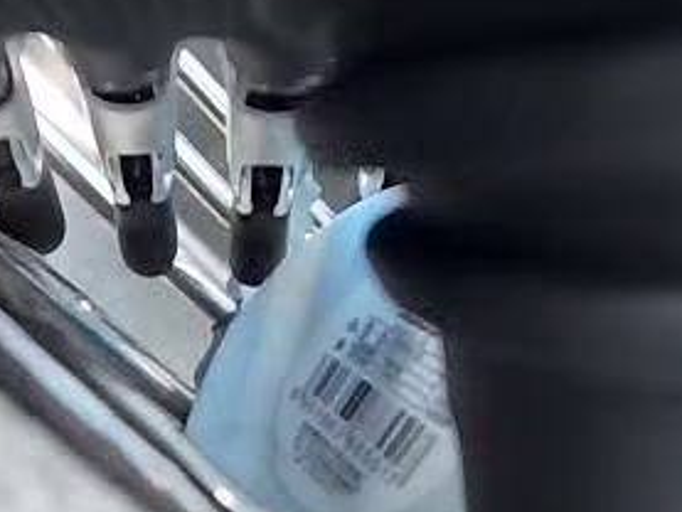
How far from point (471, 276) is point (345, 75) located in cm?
1.4

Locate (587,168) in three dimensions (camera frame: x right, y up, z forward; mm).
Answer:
(13, 4, 43)

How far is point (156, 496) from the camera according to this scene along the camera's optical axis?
0.061m

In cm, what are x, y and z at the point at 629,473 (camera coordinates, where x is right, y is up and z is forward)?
(2.3, -1.7, 6.0)

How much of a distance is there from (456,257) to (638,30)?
18 mm

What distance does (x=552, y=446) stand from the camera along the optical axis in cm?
5.3

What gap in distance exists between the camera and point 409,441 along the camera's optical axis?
0.108 m

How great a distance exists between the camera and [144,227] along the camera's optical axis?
0.175 metres

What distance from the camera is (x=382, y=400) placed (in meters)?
0.112

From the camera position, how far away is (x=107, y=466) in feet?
0.202

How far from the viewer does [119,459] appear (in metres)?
0.062

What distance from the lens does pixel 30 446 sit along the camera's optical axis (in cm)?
6.0

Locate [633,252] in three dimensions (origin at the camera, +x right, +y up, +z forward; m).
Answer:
(0.019, 0.000, 0.053)

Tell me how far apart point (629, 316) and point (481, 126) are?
20 mm

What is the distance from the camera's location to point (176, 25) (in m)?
0.092
